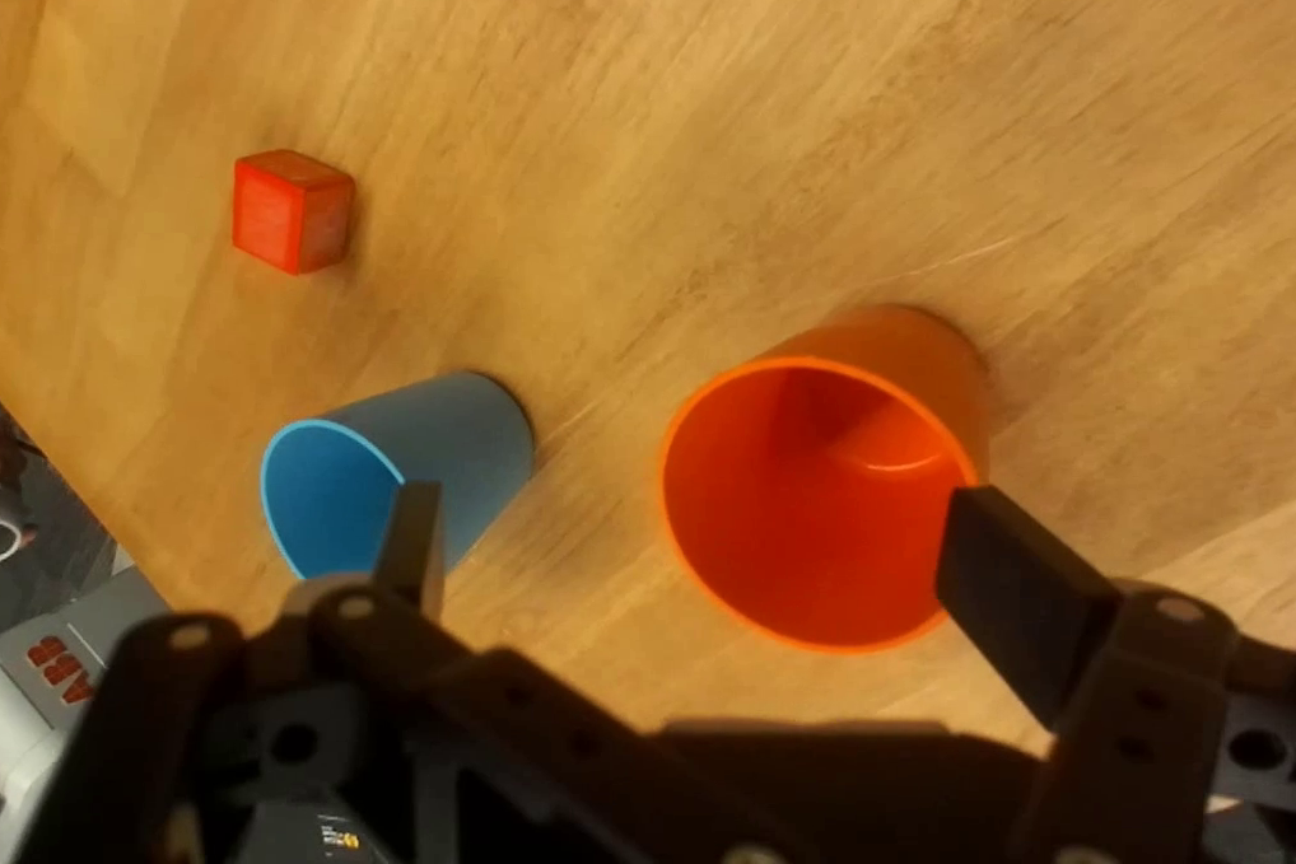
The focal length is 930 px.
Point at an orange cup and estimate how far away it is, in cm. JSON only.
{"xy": [803, 508], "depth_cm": 27.6}
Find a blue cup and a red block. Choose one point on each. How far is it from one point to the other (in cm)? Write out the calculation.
Blue cup: pixel (479, 444), depth ~ 33.1 cm
Red block: pixel (292, 211), depth ~ 35.3 cm
Gap across the image ~ 11.3 cm
Depth gap = 35.3 - 33.1 = 2.2 cm
Total distance = sqrt(gap across the image**2 + depth gap**2) = sqrt(11.3**2 + 2.2**2) = 11.5 cm
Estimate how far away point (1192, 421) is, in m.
0.244
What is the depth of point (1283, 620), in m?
0.249
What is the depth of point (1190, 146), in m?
0.224
